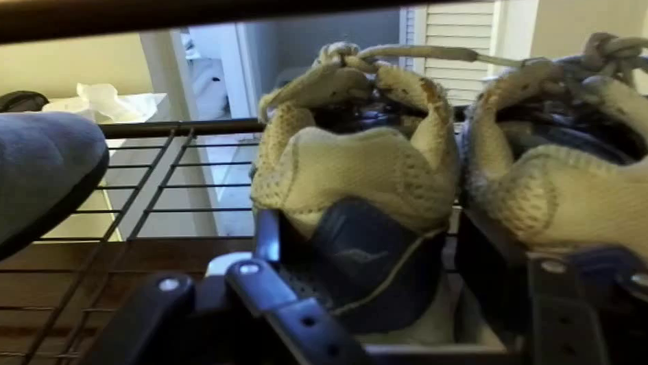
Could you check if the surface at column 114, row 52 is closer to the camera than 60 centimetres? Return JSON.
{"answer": false}
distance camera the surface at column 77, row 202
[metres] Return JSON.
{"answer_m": 0.330}
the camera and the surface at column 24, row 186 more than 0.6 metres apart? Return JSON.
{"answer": false}
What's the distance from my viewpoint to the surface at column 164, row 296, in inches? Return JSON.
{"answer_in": 4.2}
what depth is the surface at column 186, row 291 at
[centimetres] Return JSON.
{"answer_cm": 10.9}
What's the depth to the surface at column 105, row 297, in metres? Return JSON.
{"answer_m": 0.467}
